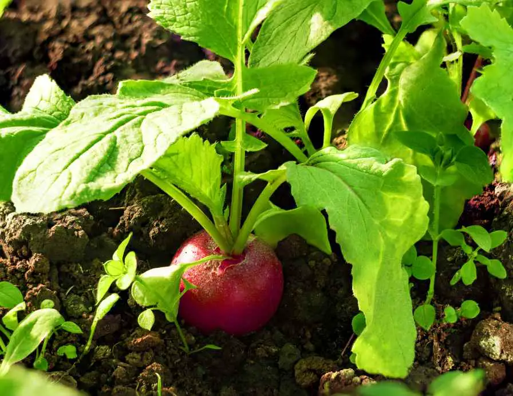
1. Teleop here, how wide is the radish at (230, 286) so I can set the jaws (meters)? Return JSON.
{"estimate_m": 0.034}
2. What size is the leaf stem at (434, 240) along its longest edge (meters)? Return JSON.
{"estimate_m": 0.035}
3. Teleop here, how wide is the clover-like seedling at (476, 252) so I can set the jaws (meters)? Return JSON.
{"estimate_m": 0.021}
4. How far is the leaf stem at (434, 240) from the radish at (230, 286) (meters)? Return JSON.
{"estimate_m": 0.062}
5. At what distance from the camera does the radish at (230, 286) appear (meters)? Return JSON.
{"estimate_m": 0.290}
6. What is the depth value of the leaf stem at (434, 240) (meters)? Return JSON.
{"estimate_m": 0.292}
